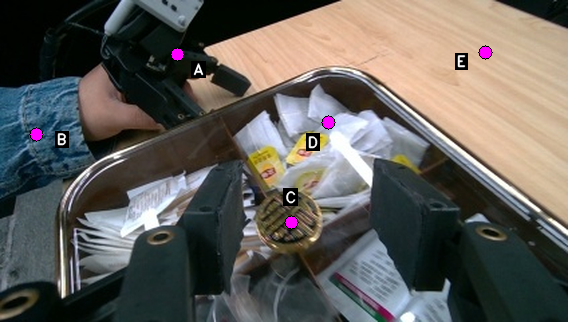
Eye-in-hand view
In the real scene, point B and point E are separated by 0.469 m, point to point.
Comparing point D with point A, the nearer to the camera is point D.
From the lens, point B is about 0.234 m away.
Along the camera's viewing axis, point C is 0.144 m out.
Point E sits 0.347 m from the camera.
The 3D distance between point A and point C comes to 0.211 m.
